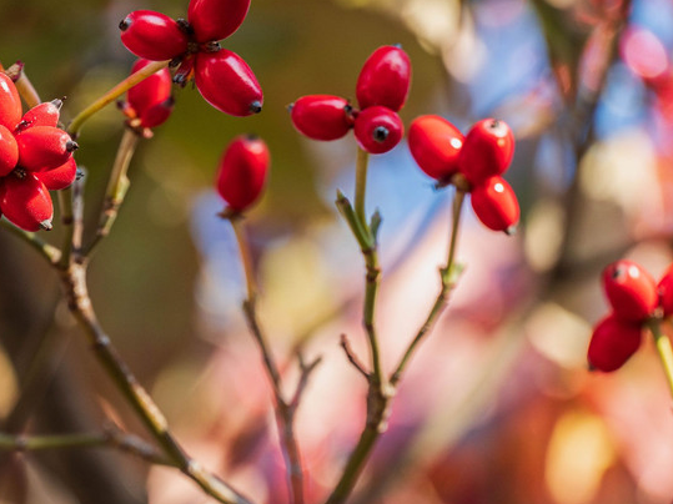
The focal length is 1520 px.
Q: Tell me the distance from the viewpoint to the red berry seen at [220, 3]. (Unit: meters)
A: about 0.21 meters
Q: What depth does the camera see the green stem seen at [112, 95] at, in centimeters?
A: about 22 centimeters
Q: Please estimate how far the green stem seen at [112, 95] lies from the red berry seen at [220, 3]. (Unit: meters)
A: about 0.02 meters
